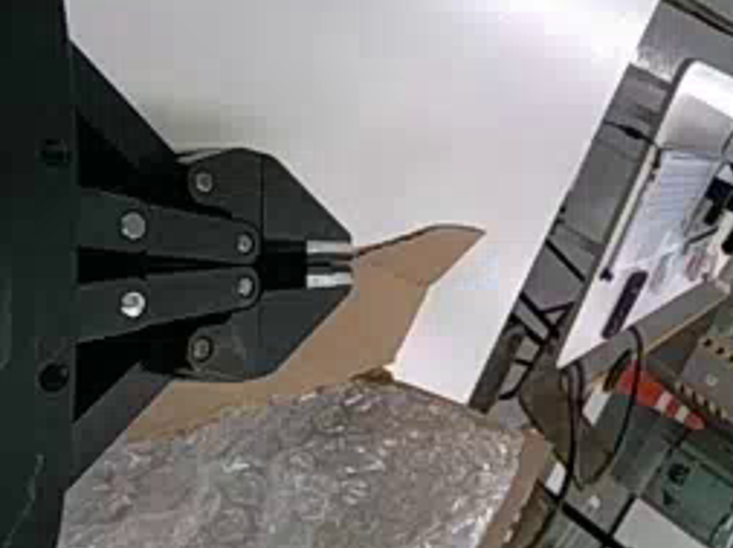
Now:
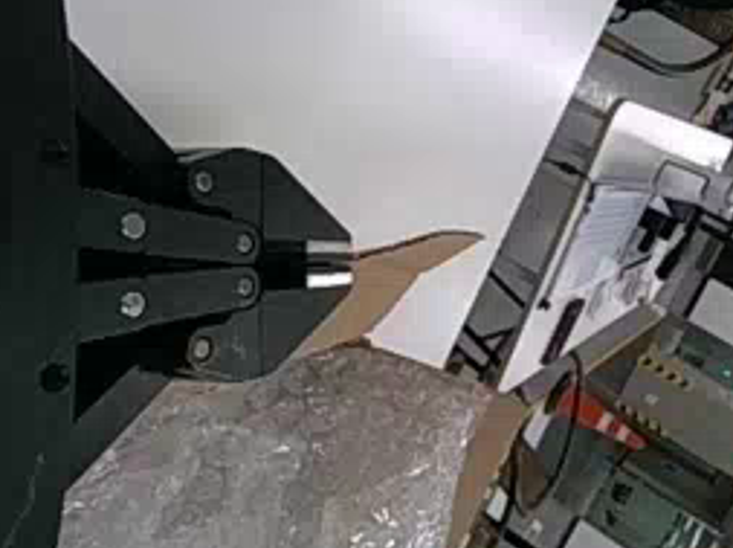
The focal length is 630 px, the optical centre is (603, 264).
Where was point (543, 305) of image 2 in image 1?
[605, 277]
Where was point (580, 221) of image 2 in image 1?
[645, 189]
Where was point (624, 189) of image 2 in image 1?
[691, 157]
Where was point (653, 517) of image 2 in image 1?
[710, 499]
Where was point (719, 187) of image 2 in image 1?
out of view
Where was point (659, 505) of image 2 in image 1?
[716, 488]
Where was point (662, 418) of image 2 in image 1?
[721, 401]
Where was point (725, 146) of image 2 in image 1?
out of view
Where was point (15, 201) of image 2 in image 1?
on the gripper
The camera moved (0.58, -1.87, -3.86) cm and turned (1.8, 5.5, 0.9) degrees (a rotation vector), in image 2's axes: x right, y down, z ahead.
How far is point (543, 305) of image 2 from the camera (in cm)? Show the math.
Match in image 1: (605, 277)
Lens distortion: small
Corrected for the turn = (605, 277) rotated by (-1.8, -5.5, -0.9) degrees = (545, 297)
Parallax in y = 297 − 305 = -8 px, too small to triangulate
Depth ≈ 113.2 cm
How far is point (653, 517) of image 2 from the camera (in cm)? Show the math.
Match in image 1: (710, 499)
Lens distortion: small
Corrected for the turn = (710, 499) rotated by (-1.8, -5.5, -0.9) degrees = (653, 518)
Parallax in y = 518 − 517 = 1 px, too small to triangulate
Depth ≈ 1098.8 cm
